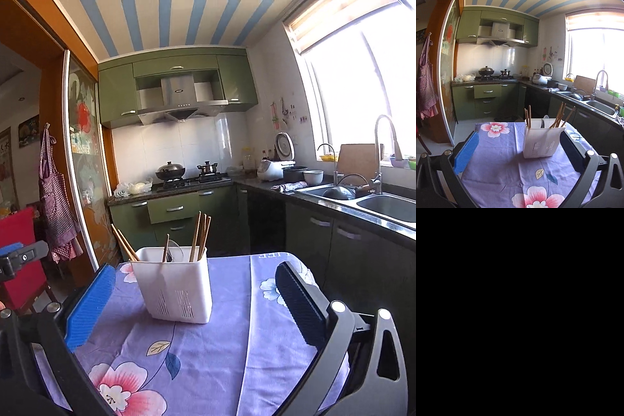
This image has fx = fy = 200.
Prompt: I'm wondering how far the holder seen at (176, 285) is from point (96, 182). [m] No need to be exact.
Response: ~1.6 m.

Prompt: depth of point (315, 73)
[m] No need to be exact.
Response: ~1.2 m.

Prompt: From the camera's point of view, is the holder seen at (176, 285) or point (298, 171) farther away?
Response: Point (298, 171).

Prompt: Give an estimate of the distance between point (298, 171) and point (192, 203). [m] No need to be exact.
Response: ~1.0 m.

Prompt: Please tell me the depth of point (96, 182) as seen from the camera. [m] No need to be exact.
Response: ~1.6 m.

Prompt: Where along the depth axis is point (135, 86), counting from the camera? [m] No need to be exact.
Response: ~1.7 m.

